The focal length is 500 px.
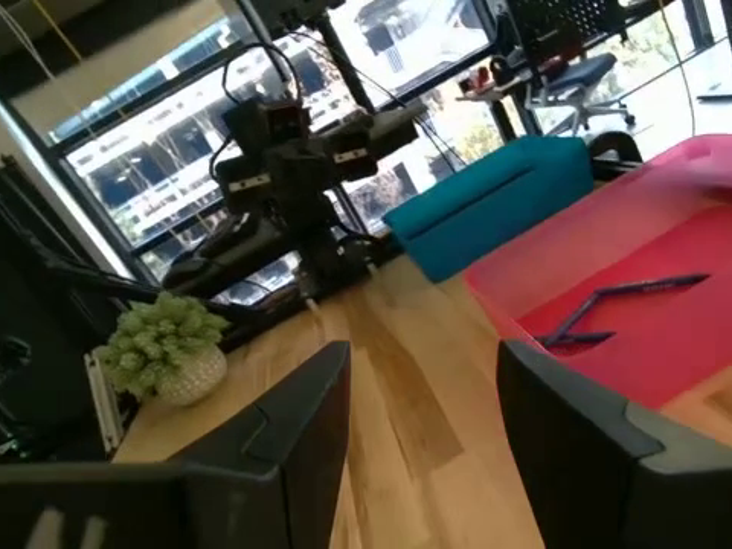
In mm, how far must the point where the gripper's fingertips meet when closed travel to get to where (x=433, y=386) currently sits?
332

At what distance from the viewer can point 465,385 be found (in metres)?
0.408

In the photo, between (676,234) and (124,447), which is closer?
(676,234)

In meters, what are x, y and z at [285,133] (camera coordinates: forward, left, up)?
(0.614, 0.098, 0.173)

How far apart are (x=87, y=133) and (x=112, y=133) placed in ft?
0.453

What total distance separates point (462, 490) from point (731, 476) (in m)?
0.298

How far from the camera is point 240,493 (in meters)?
0.045

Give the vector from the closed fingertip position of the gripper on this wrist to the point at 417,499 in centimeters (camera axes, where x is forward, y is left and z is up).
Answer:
(22.0, -2.0, -13.1)

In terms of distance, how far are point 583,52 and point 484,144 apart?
4.156 ft

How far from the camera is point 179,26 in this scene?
326.5cm

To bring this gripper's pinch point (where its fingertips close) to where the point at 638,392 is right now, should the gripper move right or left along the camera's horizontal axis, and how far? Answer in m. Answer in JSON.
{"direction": "right", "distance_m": 0.145}

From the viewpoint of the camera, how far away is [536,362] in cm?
9.1

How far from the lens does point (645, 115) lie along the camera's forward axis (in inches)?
130.52

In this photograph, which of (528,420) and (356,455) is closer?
(528,420)

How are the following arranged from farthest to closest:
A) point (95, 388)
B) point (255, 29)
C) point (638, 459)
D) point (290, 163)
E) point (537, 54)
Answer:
point (537, 54) > point (255, 29) > point (95, 388) > point (290, 163) > point (638, 459)

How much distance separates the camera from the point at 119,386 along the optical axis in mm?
621

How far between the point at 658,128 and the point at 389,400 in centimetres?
338.7

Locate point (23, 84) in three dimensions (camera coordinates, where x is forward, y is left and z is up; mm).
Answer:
(3143, 2134, 1184)

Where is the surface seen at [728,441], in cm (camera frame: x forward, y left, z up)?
(25.3, -19.2, -8.9)

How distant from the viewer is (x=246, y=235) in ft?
3.877

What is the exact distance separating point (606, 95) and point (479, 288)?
12.076ft

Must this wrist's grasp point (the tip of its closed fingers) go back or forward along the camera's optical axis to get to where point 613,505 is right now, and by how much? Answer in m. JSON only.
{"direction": "back", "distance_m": 0.047}

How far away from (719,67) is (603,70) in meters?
0.752

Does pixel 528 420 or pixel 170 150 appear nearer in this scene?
pixel 528 420

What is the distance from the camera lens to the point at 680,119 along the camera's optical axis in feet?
9.947

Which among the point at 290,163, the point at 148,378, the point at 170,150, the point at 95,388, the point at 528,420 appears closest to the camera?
the point at 528,420

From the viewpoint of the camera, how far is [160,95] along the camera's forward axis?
9.036 feet
